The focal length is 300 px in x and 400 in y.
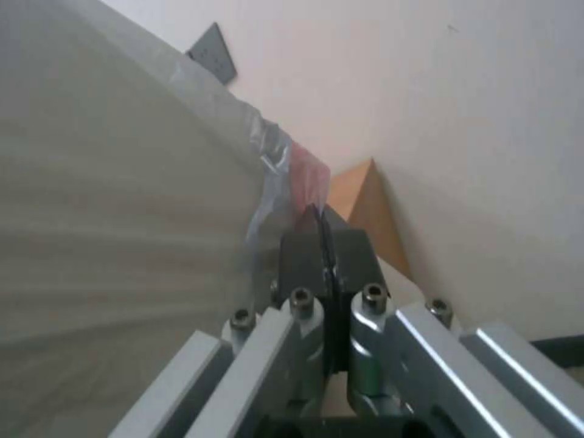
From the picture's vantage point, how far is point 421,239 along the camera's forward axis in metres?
0.600

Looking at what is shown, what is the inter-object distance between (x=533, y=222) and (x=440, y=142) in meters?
0.195

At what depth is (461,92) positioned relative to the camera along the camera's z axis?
49.5 cm

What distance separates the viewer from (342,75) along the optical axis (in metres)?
0.553

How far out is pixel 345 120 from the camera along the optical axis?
57.9 centimetres

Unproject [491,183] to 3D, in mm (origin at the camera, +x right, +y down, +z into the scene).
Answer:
(353, -48, 523)

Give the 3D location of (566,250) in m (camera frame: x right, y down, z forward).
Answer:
(0.479, 0.041, 0.513)

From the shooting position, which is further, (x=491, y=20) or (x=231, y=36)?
(x=231, y=36)

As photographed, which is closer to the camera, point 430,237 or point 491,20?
point 491,20

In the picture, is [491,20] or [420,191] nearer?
[491,20]

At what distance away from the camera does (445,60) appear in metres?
0.489

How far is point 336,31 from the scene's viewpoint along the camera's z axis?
53.1 centimetres

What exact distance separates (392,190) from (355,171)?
8.1 centimetres

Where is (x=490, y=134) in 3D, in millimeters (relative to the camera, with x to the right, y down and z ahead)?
(337, -108, 500)

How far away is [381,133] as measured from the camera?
0.563 m

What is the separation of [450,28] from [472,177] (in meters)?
0.197

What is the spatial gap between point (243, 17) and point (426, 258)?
517 mm

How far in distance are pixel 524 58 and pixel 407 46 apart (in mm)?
172

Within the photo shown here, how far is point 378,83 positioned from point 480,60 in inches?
6.29

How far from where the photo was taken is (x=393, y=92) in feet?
1.748

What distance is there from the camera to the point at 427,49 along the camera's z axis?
49.3 centimetres
